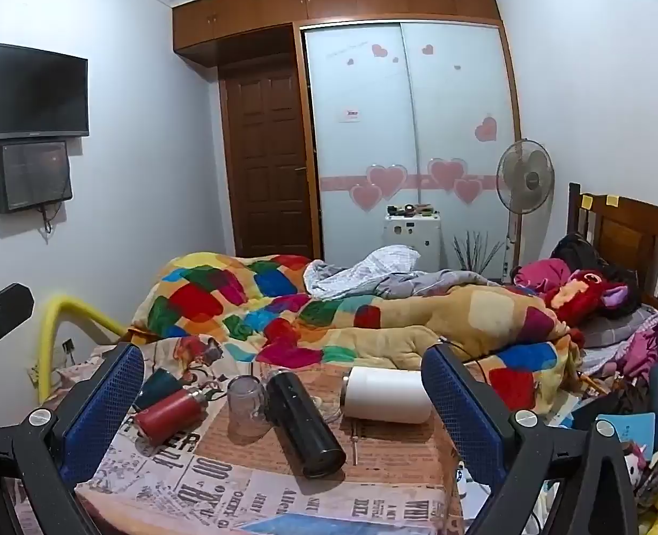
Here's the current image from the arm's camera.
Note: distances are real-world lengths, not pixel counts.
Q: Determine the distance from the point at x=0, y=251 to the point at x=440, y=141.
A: about 257 centimetres
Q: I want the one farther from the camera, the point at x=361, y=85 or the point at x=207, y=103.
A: the point at x=207, y=103
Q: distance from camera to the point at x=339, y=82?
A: about 207 centimetres
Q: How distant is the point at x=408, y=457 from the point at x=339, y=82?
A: about 227 centimetres
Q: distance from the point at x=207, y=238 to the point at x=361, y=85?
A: about 182 centimetres
